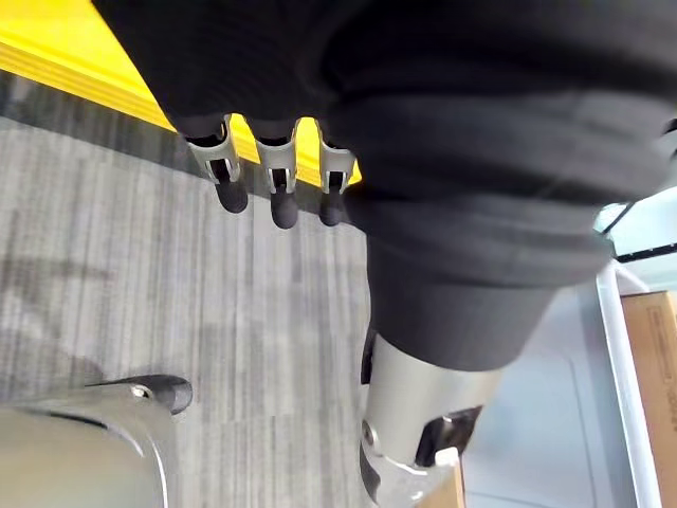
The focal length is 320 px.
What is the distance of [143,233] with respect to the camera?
21.87 inches

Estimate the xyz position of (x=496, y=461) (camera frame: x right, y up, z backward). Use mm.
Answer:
(309, -405, -656)

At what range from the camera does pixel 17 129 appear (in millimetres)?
473

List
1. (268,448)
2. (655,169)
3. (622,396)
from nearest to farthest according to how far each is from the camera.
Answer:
(655,169), (622,396), (268,448)

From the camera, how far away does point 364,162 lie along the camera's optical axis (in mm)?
64

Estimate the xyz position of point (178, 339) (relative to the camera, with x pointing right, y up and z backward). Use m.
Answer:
(-0.292, -0.130, -0.558)

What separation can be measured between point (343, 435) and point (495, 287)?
29.69 inches

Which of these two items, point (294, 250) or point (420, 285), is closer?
point (420, 285)

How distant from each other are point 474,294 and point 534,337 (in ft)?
2.175

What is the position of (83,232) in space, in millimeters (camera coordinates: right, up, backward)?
(-414, 51, -504)

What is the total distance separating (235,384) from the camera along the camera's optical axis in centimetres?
59.9

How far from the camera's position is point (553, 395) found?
1.889 ft

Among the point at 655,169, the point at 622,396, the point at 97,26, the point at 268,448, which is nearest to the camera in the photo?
the point at 655,169

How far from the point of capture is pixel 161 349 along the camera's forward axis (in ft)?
1.767

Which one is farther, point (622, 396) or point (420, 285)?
point (622, 396)

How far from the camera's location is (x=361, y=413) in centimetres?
75.6

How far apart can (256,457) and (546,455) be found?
0.528m

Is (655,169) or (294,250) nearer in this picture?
(655,169)

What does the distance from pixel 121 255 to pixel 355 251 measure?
0.512 m

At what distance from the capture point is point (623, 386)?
1.587 ft

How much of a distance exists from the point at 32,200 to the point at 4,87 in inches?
6.87

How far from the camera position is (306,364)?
693mm

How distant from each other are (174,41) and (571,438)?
72.3 centimetres
